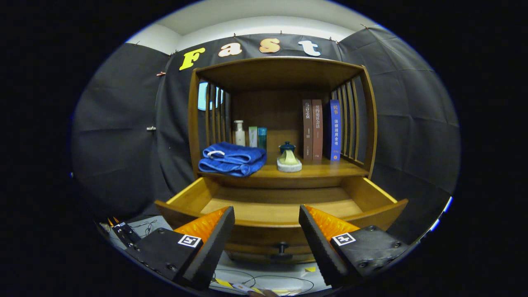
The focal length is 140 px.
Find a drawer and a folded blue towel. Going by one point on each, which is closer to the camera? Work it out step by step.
Drawer: at (373, 196), depth ≈ 25.3 cm
Folded blue towel: at (232, 159), depth ≈ 37.5 cm
Comparison: 25.3 < 37.5
Closer: drawer
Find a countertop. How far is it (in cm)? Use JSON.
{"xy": [317, 170], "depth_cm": 37.8}
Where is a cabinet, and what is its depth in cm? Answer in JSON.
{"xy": [281, 123], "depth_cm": 65.6}
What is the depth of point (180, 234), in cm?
6.2
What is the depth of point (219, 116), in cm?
52.7
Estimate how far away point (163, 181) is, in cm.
102.6
